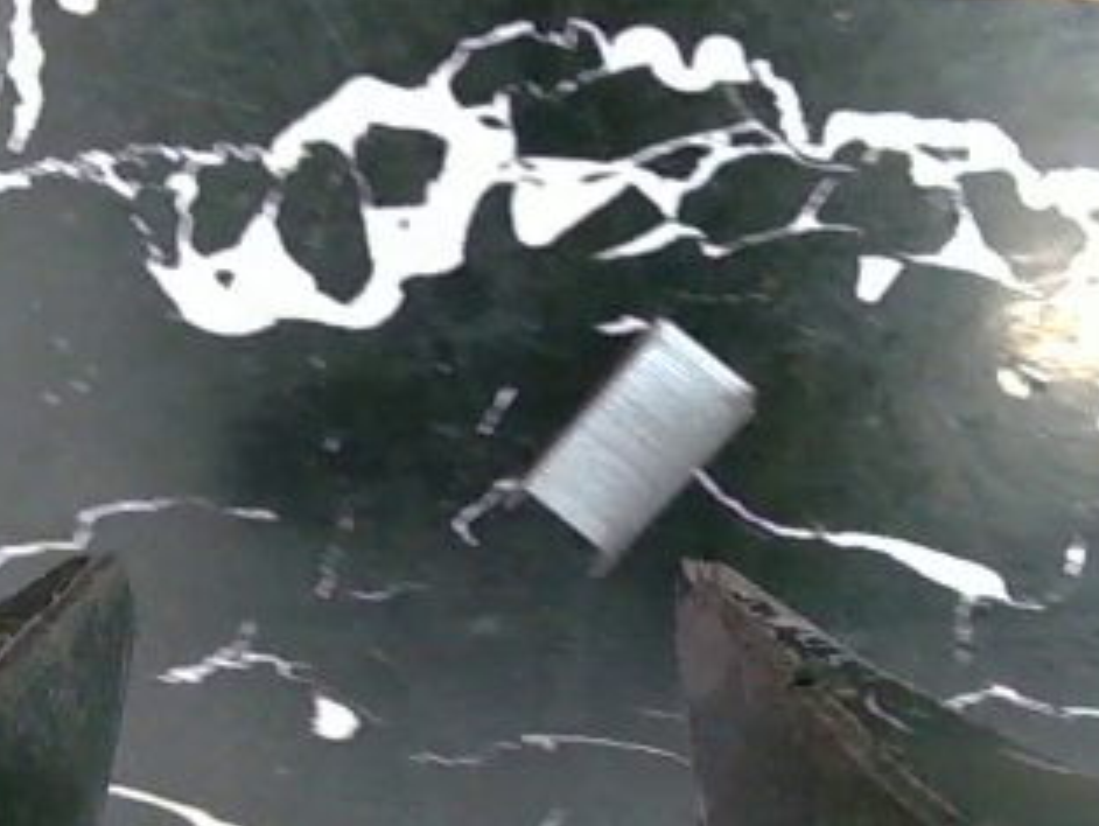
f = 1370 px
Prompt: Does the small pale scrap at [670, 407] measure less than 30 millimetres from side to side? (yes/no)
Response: Yes

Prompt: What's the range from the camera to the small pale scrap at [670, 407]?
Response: Around 15 centimetres

